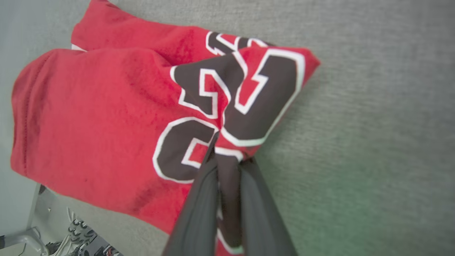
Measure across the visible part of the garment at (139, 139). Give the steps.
Actual span: about 14.2 cm
Edge pixels: (112, 210), (185, 26)
Apparent span = sqrt((185 - 112)^2 + (210 - 26)^2) = 198 px
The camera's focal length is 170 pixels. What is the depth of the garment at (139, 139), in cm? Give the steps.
Distance from the camera = focal length * actual span / apparent span = 170 * 14.2 / 198 = 12.2 cm
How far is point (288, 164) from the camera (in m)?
0.099
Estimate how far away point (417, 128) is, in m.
0.077
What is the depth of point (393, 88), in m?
0.082
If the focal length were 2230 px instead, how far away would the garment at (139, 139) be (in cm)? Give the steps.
Distance from the camera = focal length * actual span / apparent span = 2230 * 14.2 / 198 = 159.9 cm
